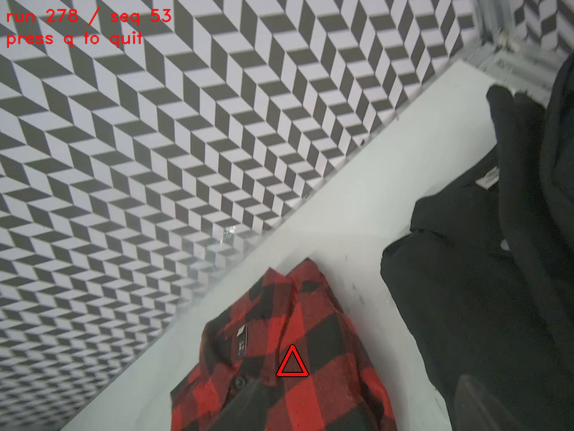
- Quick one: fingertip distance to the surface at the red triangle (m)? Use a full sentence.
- Measured at the fingertips, my distance to the surface at the red triangle is 0.187 metres.
